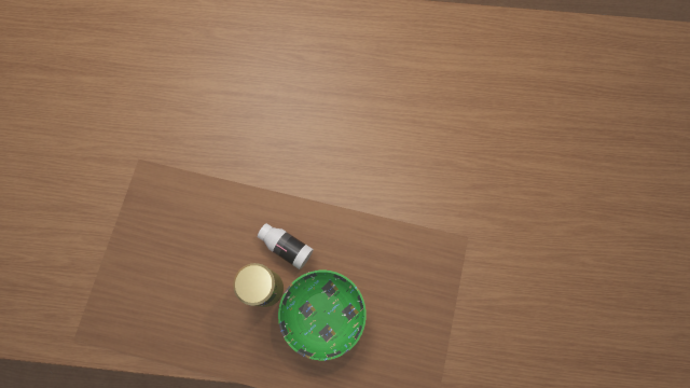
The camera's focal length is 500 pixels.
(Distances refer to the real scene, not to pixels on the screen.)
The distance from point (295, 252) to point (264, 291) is 113mm.
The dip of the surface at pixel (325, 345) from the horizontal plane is 34 deg.
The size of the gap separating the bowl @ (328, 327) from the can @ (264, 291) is 7mm.
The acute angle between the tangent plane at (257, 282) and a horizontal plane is 0 deg.
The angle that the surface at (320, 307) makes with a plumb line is 90 deg.
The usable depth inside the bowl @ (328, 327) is 40mm.
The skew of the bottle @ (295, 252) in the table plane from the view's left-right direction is 33 deg.
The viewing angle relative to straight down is 14 deg.
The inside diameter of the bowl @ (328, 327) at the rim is 143mm.
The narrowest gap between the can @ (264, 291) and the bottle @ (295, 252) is 27mm.
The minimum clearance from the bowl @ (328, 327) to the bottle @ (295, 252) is 16mm.
